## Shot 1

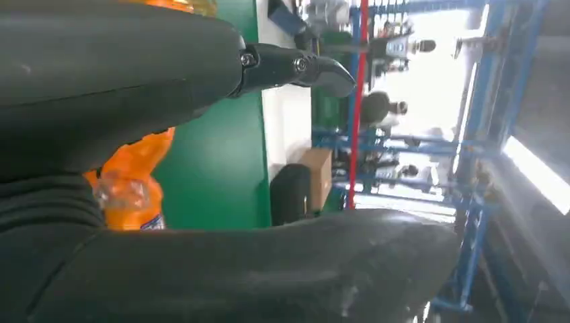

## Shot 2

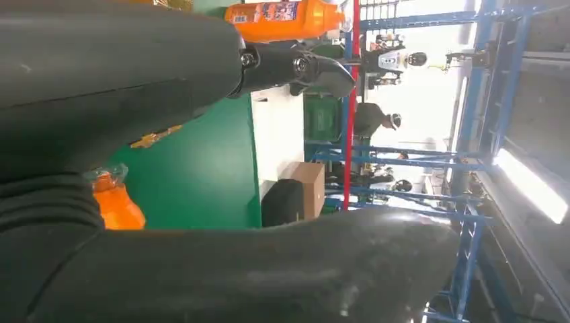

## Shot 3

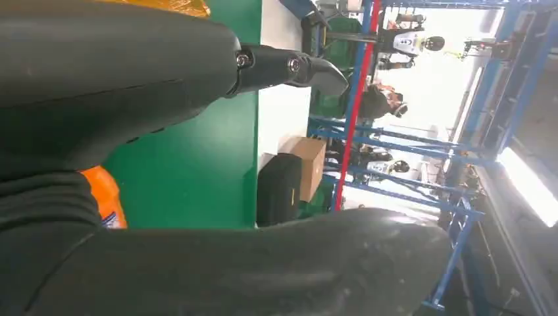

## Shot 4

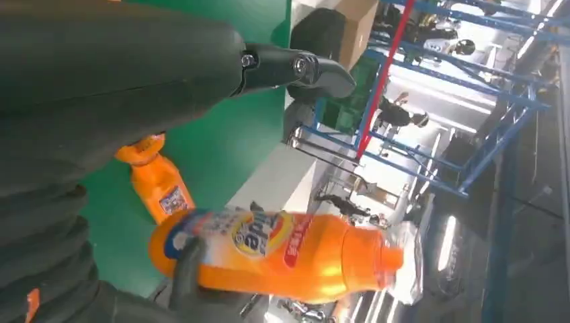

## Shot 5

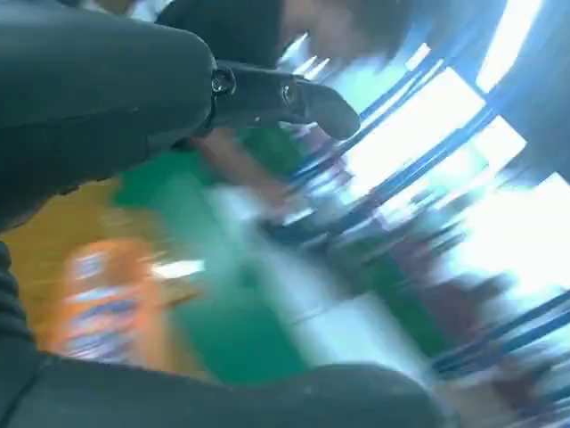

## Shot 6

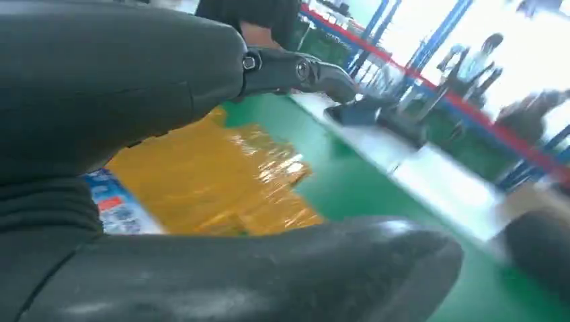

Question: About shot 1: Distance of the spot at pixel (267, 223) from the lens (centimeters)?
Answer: approx. 102.9 cm

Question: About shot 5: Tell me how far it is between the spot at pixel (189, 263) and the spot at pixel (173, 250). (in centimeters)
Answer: approx. 2.9 cm

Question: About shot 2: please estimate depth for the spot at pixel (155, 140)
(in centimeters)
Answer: approx. 49.2 cm

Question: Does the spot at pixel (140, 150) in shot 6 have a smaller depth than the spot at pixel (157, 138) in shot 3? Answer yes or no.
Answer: yes

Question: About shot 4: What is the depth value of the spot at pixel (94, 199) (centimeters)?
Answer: approx. 44.6 cm

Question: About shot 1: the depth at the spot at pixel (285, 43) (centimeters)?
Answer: approx. 99.1 cm

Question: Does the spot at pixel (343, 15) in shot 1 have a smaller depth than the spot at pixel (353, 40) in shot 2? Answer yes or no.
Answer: yes

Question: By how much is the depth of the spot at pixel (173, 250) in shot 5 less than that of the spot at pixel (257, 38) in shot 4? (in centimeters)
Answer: 15.1 cm

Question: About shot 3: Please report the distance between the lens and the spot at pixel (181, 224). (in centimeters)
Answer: approx. 59.6 cm

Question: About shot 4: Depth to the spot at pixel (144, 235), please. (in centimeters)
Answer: approx. 59.9 cm

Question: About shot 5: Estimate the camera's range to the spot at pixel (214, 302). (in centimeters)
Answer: approx. 53.2 cm

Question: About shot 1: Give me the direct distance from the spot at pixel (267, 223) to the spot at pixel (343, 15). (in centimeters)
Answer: approx. 87.2 cm

